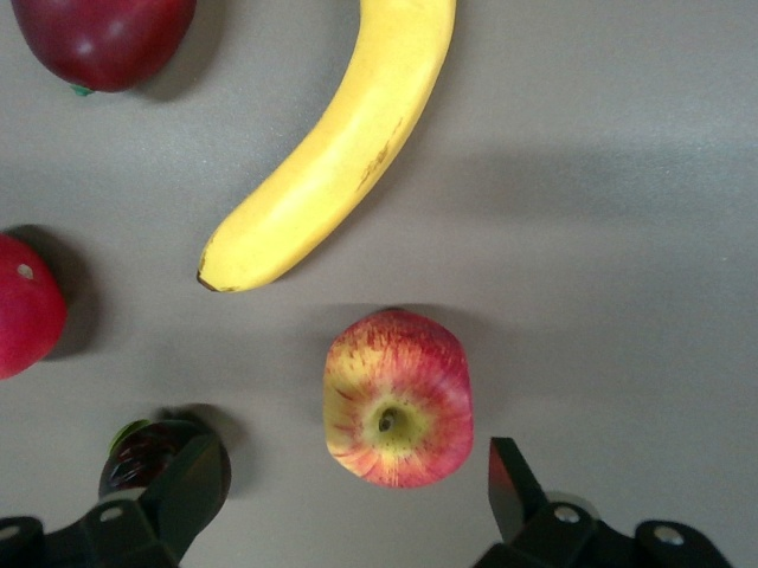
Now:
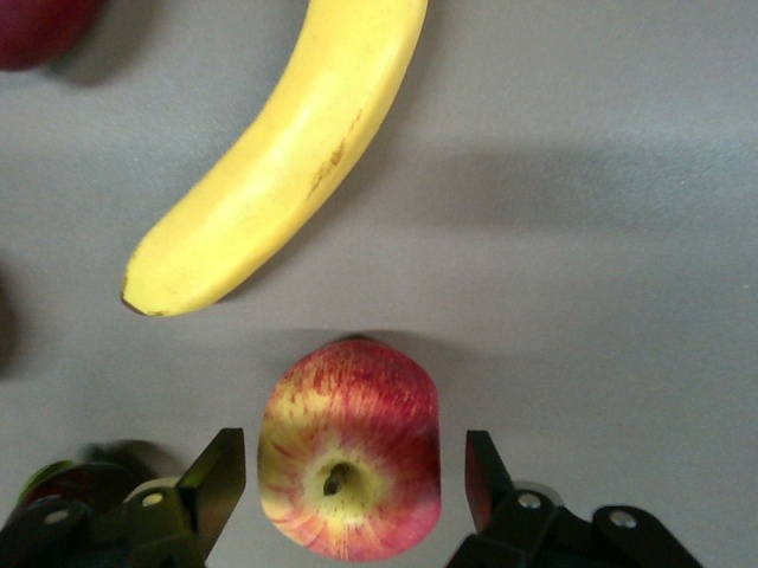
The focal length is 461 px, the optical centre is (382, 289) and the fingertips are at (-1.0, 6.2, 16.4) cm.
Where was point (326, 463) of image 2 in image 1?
[380, 405]
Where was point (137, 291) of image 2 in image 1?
[213, 270]
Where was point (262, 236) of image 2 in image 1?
[320, 221]
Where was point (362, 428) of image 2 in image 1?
[410, 375]
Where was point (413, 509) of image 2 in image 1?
[452, 440]
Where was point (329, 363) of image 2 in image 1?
[378, 327]
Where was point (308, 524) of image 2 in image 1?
[365, 457]
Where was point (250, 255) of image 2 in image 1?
[309, 237]
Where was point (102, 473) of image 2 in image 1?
[177, 428]
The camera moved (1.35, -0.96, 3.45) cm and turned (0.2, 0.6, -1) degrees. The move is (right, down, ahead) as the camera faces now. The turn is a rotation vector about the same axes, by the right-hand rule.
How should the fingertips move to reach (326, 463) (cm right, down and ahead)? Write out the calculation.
Same point in image 1: (380, 405)
Lens distortion: small
With the camera's turn undone = (380, 405) rotated by (-0.2, -0.6, 1) degrees = (373, 407)
Disparity in y = 407 - 463 = -56 px
Pixels from centre = 407 - 289 = 118 px
Depth = (focal length * move down - pixels from centre * move ahead) / disparity = (461 * (-0.96) - 118 * 3.45) / (-56) = (-442.56 - 407.1) / (-56) = -849.66 / (-56) = 15.2 cm
Right of the camera = (x - centre x) * depth / focal length = (326 - 382) * 15.2 / 461 = -1.8 cm
Down from the camera = (y - centre y) * depth / focal length = (463 - 289) * 15.2 / 461 = 5.7 cm
Offset = (right, down, depth) - fingertips = (-1.8, 5.7, 15.2) - (-1.0, 6.2, 16.4) = (-0.8, -0.5, -1.2) cm
Would the fingertips close on that exact spot? yes
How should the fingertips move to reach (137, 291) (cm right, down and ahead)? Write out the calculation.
Same point in image 1: (213, 270)
Lens distortion: small
With the camera's turn undone = (213, 270) rotated by (-0.2, -0.6, 1) degrees = (208, 269)
Disparity in x = 208 - 137 = 71 px
Pixels from centre = 208 - 382 = -174 px
Depth = (focal length * move right - pixels from centre * move ahead) / disparity = (461 * 1.35 - (-174) * 3.45) / 71 = (622.35 - (-600.3)) / 71 = 1222.65 / 71 = 17.2 cm
Right of the camera = (x - centre x) * depth / focal length = (137 - 382) * 17.2 / 461 = -9.1 cm
Down from the camera = (y - centre y) * depth / focal length = (291 - 289) * 17.2 / 461 = 0.1 cm
Offset = (right, down, depth) - fingertips = (-9.1, 0.1, 17.2) - (-1.0, 6.2, 16.4) = (-8.1, -6.1, 0.8) cm
Would the fingertips close on that exact spot? no
